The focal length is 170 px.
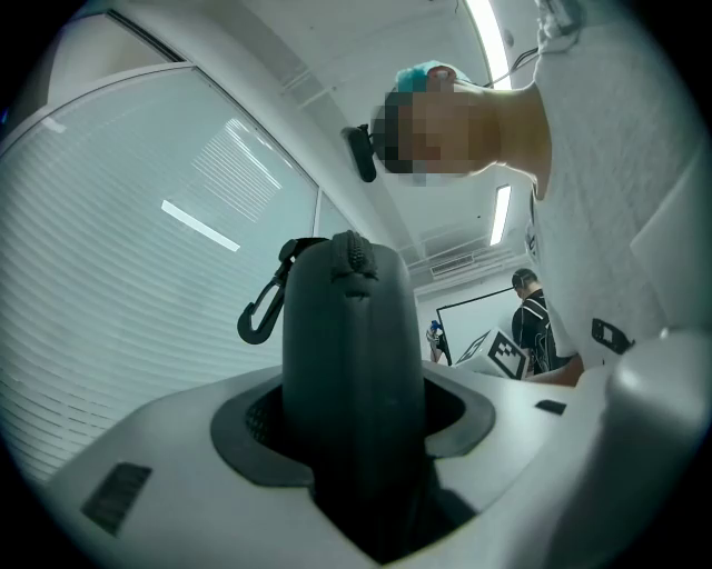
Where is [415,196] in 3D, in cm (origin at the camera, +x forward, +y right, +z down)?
(237.0, 91.0, -135.6)

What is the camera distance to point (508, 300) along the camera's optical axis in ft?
4.191

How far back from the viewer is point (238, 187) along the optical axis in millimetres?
512

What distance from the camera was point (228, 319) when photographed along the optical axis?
39.1 cm

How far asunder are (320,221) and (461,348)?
152.6 centimetres

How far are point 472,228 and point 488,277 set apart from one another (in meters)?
1.330

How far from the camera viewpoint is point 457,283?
11.545ft

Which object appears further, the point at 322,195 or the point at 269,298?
the point at 322,195

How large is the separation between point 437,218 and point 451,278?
143.7 cm

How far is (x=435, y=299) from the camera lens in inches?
157.09

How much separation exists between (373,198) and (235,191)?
7.573ft

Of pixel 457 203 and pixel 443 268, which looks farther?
pixel 443 268

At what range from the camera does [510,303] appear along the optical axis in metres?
1.263

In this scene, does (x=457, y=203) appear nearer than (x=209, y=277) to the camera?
No

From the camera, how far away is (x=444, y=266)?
11.626 ft

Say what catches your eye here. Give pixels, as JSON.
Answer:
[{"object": "small snap hook", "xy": [259, 315]}, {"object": "black glasses case", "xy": [350, 356]}]

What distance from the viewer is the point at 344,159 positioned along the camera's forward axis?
192.6 centimetres

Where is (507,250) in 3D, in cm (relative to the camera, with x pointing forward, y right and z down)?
(305.7, 346.6, -74.2)
